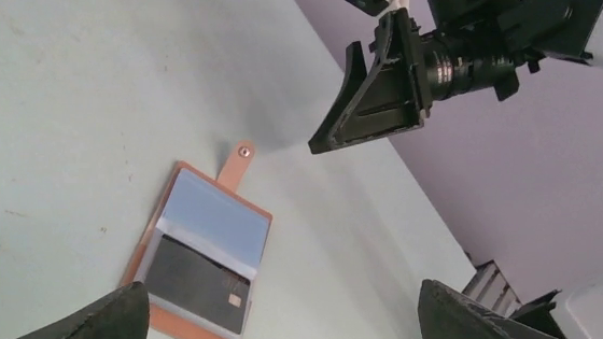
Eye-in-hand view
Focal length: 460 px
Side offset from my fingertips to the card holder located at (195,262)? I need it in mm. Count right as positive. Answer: -72
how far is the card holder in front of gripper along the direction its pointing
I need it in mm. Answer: 139
